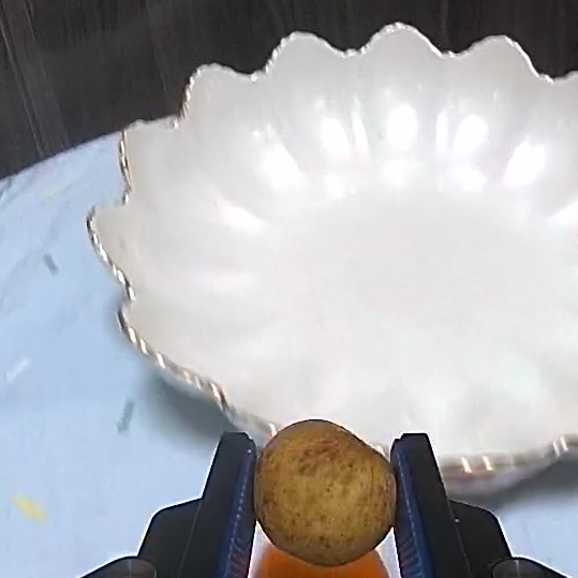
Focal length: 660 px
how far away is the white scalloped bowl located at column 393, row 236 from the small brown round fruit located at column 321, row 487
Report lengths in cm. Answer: 24.7 cm.
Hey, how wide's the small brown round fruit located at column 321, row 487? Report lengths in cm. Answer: 2.6 cm.
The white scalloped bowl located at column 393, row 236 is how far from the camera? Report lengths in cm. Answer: 34.2 cm.
